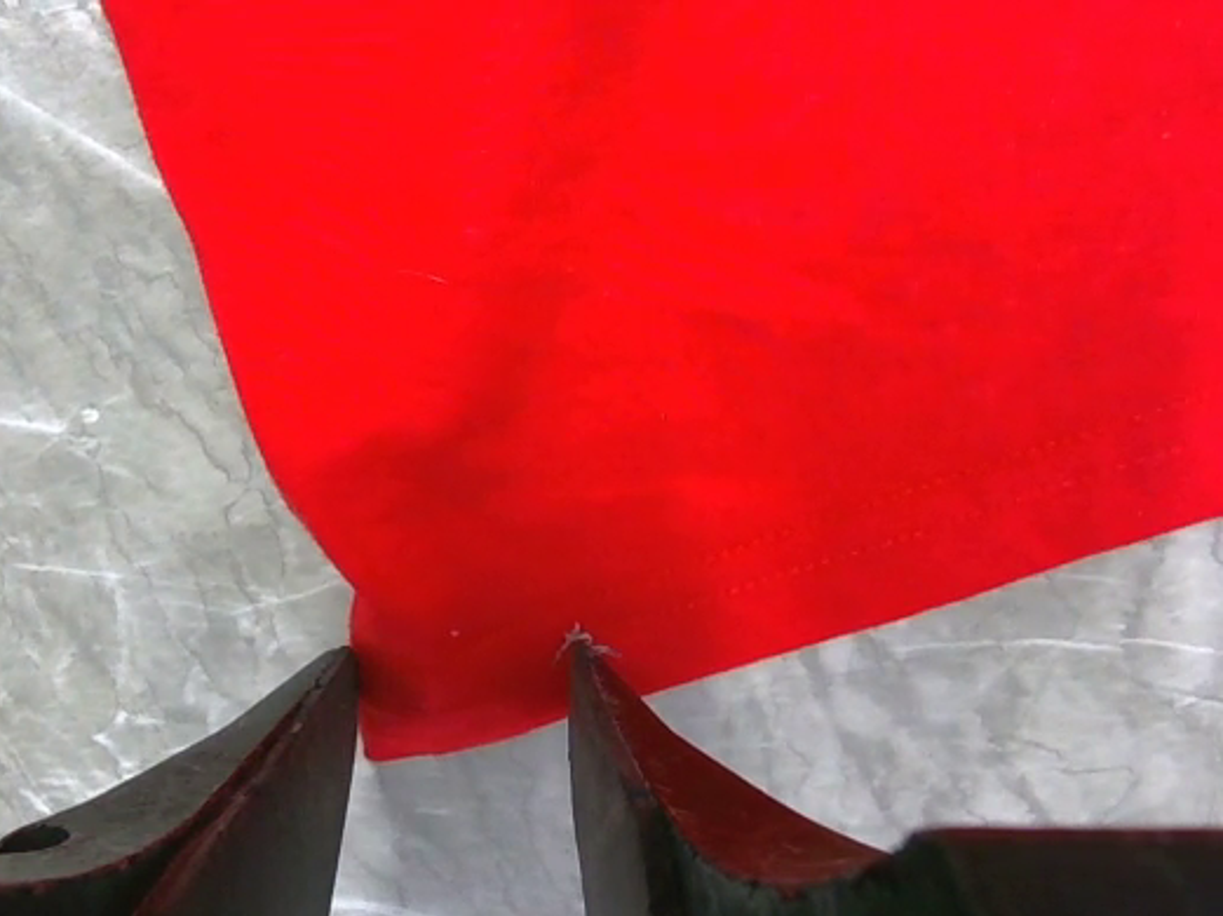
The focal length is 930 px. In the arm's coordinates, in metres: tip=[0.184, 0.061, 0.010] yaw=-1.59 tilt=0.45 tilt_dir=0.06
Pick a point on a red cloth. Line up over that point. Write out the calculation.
Red cloth: at (719, 334)
Spot straight below the gripper: (458, 666)
Offset right in the picture ≈ 0.037 m
Offset up in the picture ≈ 0.053 m
Picture right, in the arm's axes = (cos(yaw), sin(yaw)) = (cos(-1.59), sin(-1.59)) = (-0.019, -1.000)
Picture up, in the arm's axes = (-sin(yaw), cos(yaw)) = (1.000, -0.019)
Move = offset right × picture right + offset up × picture up = 0.037 × (-0.019, -1.000) + 0.053 × (1.000, -0.019) = (0.052, -0.038) m
Target = tip + move = (0.184, 0.061) + (0.052, -0.038) = (0.236, 0.023) m
Length of the move = √(0.052² + (-0.038)²) = 0.064 m
Lined up to begin with (within 0.02 m)? 0.064 ≥ 0.02, so no
